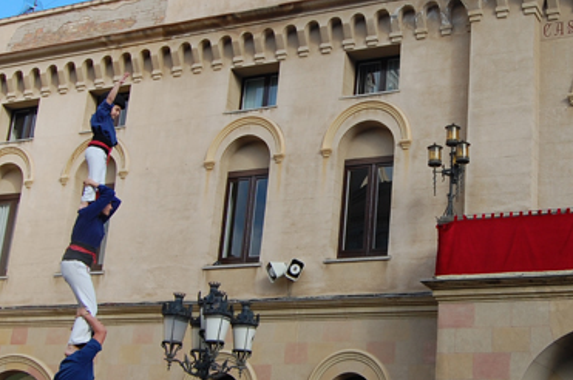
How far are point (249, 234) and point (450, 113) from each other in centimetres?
506

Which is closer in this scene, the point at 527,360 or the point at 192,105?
the point at 527,360

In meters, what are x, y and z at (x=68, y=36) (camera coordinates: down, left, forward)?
(-3.77, 5.28, 24.86)

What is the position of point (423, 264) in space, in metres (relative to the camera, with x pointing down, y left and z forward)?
(1.42, -2.59, 18.30)

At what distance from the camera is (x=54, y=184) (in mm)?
23701

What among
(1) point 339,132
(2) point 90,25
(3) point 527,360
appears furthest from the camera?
(2) point 90,25

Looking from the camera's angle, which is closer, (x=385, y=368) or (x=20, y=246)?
(x=385, y=368)

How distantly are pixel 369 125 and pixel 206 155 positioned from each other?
384 centimetres

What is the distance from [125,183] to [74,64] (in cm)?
355

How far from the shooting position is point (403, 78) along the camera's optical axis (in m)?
19.9

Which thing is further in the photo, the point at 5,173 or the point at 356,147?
the point at 5,173

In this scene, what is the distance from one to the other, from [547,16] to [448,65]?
221 centimetres

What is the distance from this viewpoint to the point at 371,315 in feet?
61.0

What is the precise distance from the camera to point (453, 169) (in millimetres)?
17687

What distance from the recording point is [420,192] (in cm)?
1878

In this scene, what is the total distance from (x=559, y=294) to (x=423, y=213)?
3.81m

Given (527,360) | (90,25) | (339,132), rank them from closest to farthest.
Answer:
(527,360) → (339,132) → (90,25)

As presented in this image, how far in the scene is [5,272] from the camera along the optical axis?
2407 cm

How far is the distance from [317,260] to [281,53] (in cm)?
489

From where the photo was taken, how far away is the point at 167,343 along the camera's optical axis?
1518 cm

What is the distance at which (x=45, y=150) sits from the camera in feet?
79.4

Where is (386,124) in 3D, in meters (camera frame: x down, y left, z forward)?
(-1.34, -2.04, 19.80)

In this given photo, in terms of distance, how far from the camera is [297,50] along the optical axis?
21463 millimetres
